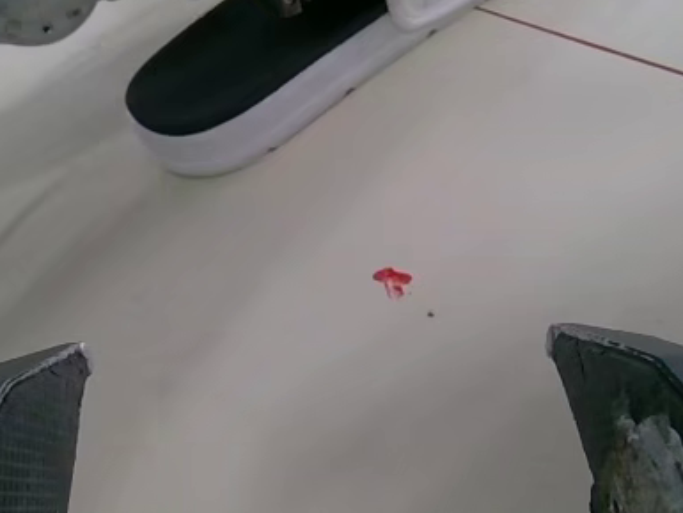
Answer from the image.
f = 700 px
distance camera pixel 565,50
In cm, please.
Answer: 27.9 centimeters
between pixel 612,387 and pixel 412,286 which is further from camera
Answer: Pixel 412,286
What is the distance between the camera and pixel 57,386, in cm?
Answer: 8.7 centimeters
